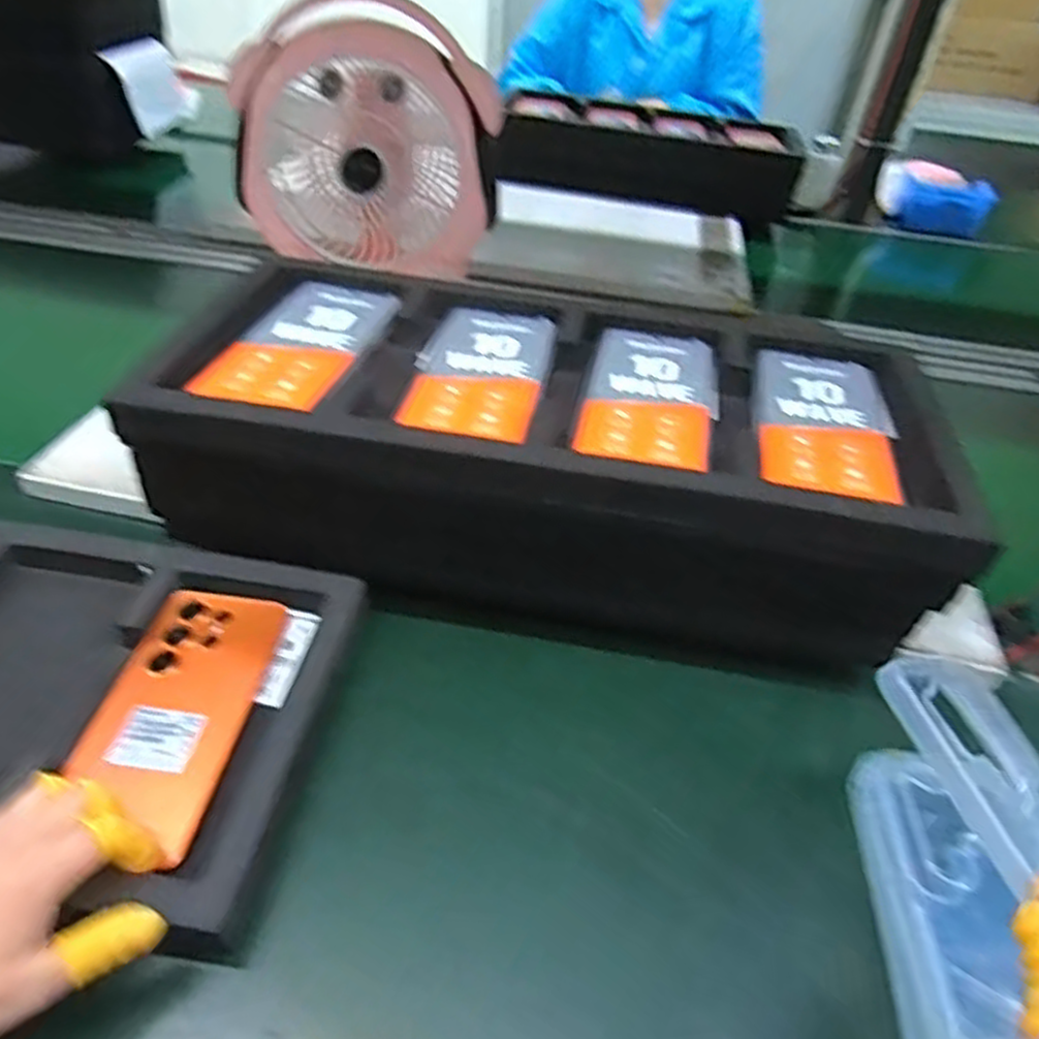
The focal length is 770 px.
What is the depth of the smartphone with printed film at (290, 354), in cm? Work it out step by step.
Endpoints: (183, 387), (399, 301)
Actual span ≈ 15.5 cm
Span in the image = √((399 - 183)² + (387 - 301)²) = 232 px
Distance from the camera = focal length × actual span / span in the image = 770 × 15.5 / 232 = 51.4 cm
